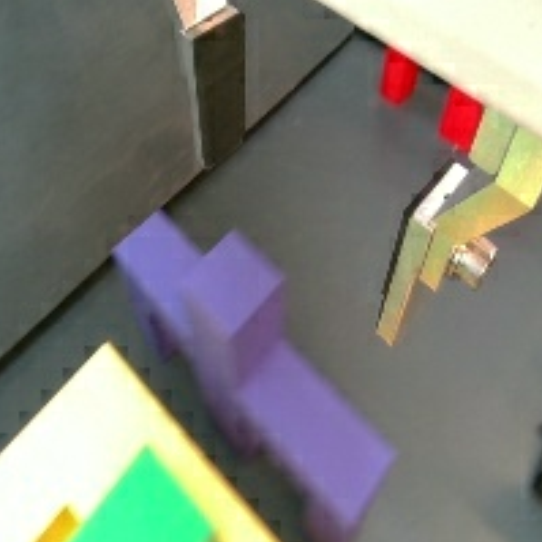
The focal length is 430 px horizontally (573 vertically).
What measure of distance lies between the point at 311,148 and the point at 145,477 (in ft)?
0.87

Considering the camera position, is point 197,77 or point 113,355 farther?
point 113,355

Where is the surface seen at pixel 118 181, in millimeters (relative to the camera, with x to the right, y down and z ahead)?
(-107, -47, 301)

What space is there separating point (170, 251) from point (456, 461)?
0.18 metres

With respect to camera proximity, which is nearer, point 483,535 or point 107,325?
point 483,535

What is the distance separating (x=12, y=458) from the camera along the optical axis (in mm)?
183

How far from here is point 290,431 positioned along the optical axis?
17.7 centimetres

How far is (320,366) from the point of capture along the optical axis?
26.7 cm

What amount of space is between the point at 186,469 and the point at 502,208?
14.5cm

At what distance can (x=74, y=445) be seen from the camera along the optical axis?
0.19 metres

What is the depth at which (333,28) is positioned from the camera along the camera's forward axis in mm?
425

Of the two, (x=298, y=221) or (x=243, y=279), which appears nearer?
(x=243, y=279)

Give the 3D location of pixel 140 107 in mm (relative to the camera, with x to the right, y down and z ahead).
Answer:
(-94, -88, 311)

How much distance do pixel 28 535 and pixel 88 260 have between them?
150 millimetres

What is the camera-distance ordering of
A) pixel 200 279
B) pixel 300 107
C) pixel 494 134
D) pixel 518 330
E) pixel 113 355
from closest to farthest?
pixel 494 134 < pixel 200 279 < pixel 113 355 < pixel 518 330 < pixel 300 107

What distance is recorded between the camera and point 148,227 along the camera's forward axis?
9.13 inches

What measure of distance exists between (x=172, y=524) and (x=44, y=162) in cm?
20.8

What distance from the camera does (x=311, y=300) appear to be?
0.29 m

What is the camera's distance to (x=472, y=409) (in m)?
0.25

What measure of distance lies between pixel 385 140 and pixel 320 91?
76 millimetres

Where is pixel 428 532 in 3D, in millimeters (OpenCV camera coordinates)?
(84, 104, 219)

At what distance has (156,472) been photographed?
153 mm

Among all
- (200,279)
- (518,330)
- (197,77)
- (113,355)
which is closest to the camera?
(197,77)
